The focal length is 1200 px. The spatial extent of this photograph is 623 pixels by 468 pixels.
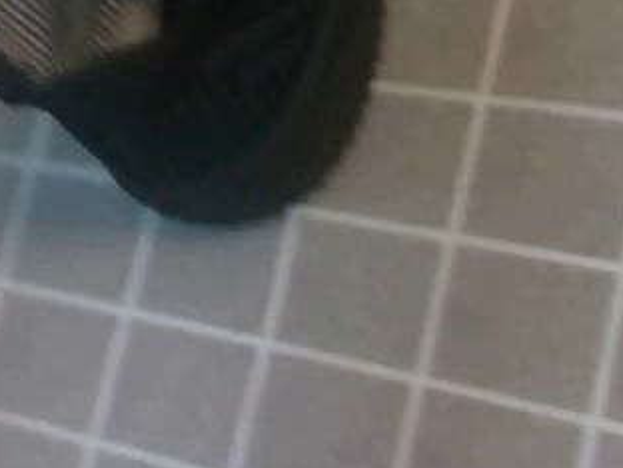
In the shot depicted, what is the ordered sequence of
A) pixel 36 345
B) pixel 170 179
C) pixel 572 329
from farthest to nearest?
1. pixel 36 345
2. pixel 170 179
3. pixel 572 329

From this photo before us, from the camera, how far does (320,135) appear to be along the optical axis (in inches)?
13.04

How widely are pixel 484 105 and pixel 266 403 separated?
0.103 meters

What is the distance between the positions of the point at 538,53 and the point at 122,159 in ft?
0.384

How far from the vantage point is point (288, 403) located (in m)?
0.338

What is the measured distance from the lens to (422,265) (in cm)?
32.5

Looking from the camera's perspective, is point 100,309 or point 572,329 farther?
point 100,309

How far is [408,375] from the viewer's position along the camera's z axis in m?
0.323

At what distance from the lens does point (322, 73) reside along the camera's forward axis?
323 millimetres

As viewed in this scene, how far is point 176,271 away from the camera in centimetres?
36.1

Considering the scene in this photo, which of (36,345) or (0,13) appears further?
(36,345)

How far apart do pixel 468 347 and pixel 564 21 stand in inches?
3.58

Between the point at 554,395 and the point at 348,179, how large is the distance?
3.30 inches

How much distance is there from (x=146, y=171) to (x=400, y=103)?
0.073m

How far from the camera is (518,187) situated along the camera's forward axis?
0.315 metres

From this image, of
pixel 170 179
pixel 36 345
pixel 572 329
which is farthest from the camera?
pixel 36 345

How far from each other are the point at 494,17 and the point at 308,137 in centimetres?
6.1

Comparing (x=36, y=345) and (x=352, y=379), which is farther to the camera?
(x=36, y=345)

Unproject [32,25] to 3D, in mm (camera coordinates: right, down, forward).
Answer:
(-70, -53, 311)

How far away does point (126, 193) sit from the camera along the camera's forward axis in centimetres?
37.2

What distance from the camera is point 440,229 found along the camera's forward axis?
0.324m

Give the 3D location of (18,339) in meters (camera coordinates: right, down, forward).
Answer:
(-0.089, 0.032, 0.383)

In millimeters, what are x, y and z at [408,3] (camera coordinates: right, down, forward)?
(27, -66, 338)
